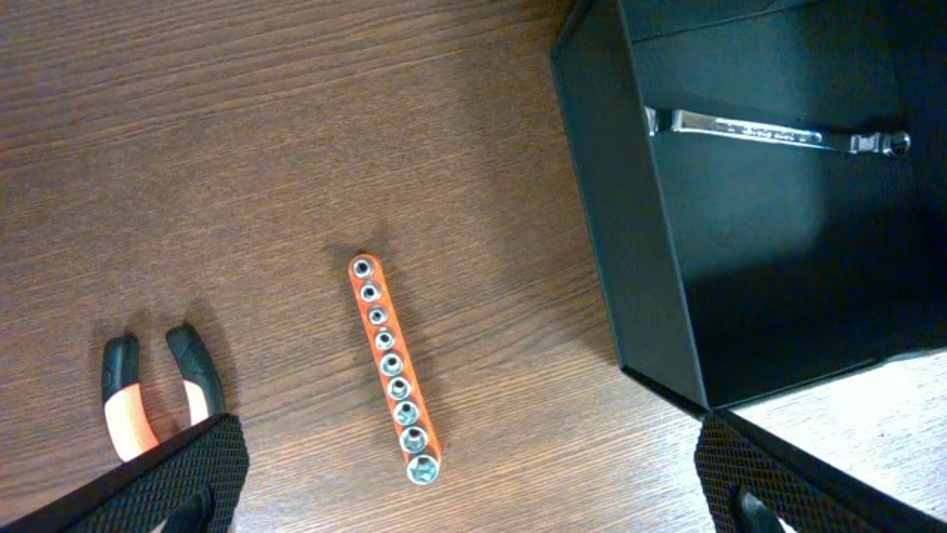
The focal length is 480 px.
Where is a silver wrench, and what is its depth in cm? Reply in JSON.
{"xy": [890, 142], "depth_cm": 27.4}
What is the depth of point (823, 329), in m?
0.254
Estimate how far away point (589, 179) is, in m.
0.252
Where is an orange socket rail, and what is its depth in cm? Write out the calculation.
Location: (419, 443)
Opposite edges: (362, 254), (430, 482)
Apparent size = √((430 − 362)² + (482 − 254)²) = 238 px
Actual size ≈ 12.0 cm
Distance from the camera = focal length × actual size / apparent size = 480 × 12.0 / 238 = 24.2 cm
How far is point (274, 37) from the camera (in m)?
0.251
